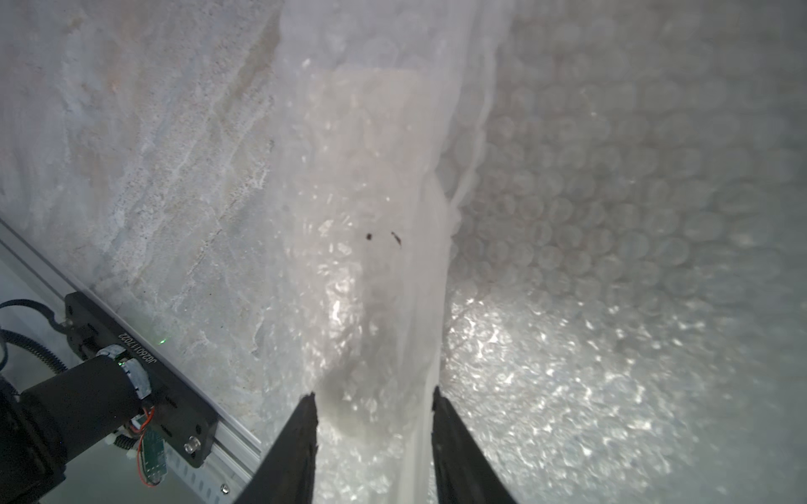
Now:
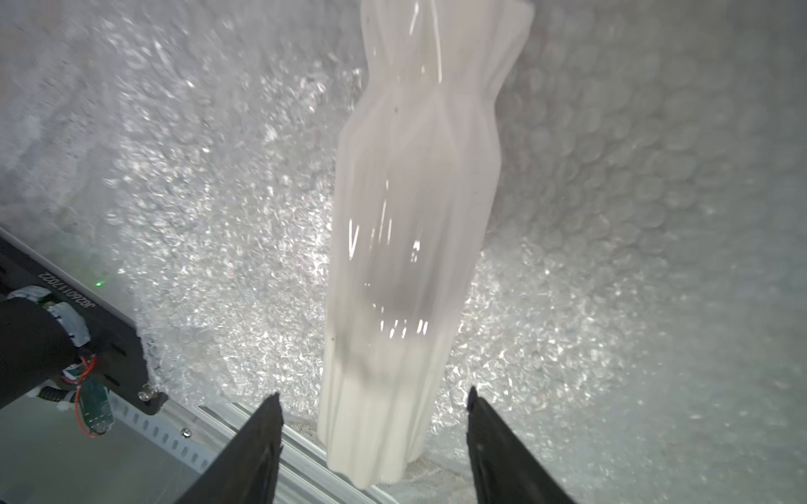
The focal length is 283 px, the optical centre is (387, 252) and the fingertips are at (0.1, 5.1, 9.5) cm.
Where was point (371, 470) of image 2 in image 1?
out of view
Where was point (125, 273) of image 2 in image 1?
[178, 332]
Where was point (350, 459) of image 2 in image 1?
out of view
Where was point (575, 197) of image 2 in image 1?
[577, 237]
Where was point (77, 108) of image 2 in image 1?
[147, 201]
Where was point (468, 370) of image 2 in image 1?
[490, 435]
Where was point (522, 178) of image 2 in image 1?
[511, 221]
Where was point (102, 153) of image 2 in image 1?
[163, 233]
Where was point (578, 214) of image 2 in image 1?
[584, 255]
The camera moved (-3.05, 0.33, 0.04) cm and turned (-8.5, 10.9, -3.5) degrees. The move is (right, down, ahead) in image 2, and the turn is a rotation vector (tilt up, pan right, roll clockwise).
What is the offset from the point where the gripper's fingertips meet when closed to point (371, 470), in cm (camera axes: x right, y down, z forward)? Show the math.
Match in image 1: out of view, so can't triangulate
Depth ≈ 13.2 cm
Right of the camera ≈ -0.8 cm
Down from the camera ≈ 9.5 cm
From the fingertips = (right, down, depth) - fingertips = (-0.8, 9.5, 13.2) - (0.1, 5.1, 9.5) = (-0.9, 4.4, 3.7) cm
Would the fingertips close on that exact spot? no
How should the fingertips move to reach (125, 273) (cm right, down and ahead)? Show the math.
Match in image 1: (178, 332)
Lens distortion: small
Corrected for the turn = (178, 332) rotated by (8.5, -10.9, 3.5) degrees = (84, 282)
Disparity in x = 84 - 125 = -41 px
Pixels from centre = 84 - 387 = -303 px
Depth = (focal length * move right - pixels from centre * move ahead) / disparity = (283 * (-3.05) - (-303) * 0.04) / (-41) = (-863.15 - (-12.12)) / (-41) = -851.03 / (-41) = 20.8 cm
Right of the camera = (x - centre x) * depth / focal length = (125 - 387) * 20.8 / 283 = -19.3 cm
Down from the camera = (y - centre y) * depth / focal length = (273 - 252) * 20.8 / 283 = 1.5 cm
From the fingertips = (right, down, depth) - fingertips = (-19.3, 1.5, 20.8) - (0.1, 5.1, 9.5) = (-19.4, -3.6, 11.3) cm
Would the fingertips close on that exact spot? no
